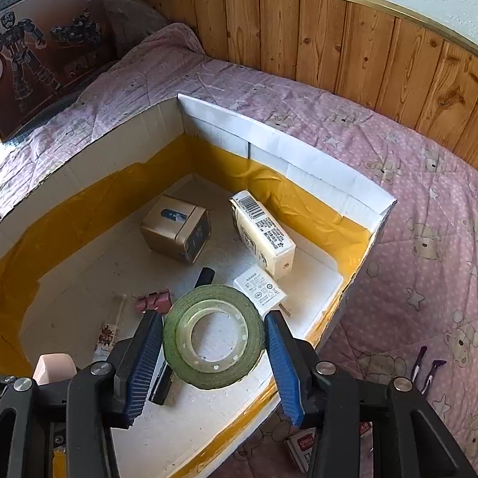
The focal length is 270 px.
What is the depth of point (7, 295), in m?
0.207
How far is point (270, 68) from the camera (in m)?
0.496
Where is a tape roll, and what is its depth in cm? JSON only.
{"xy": [206, 374], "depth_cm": 10.7}
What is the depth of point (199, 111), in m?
0.231
